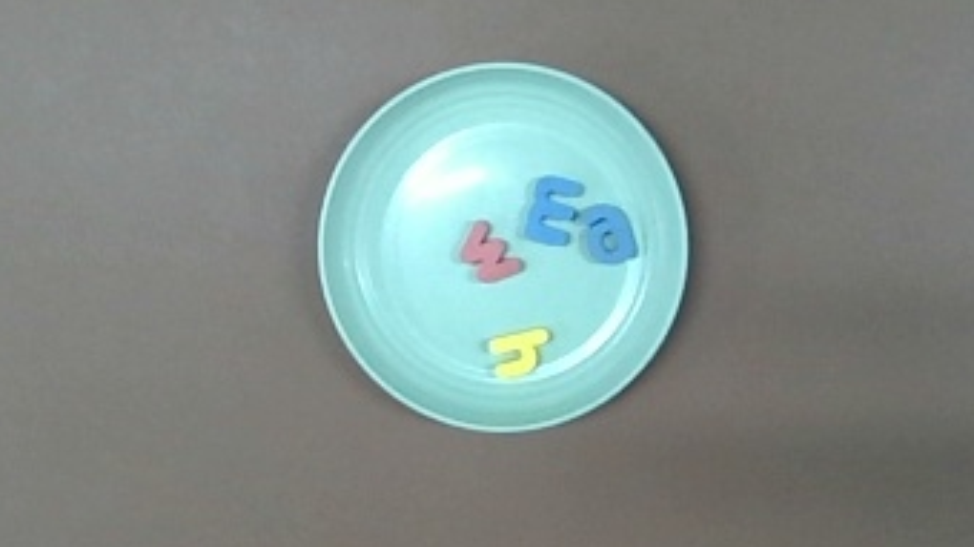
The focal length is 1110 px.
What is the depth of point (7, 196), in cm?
64.5
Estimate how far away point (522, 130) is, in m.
0.612
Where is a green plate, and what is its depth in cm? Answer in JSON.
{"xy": [502, 216], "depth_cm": 61.9}
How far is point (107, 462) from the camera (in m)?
0.658
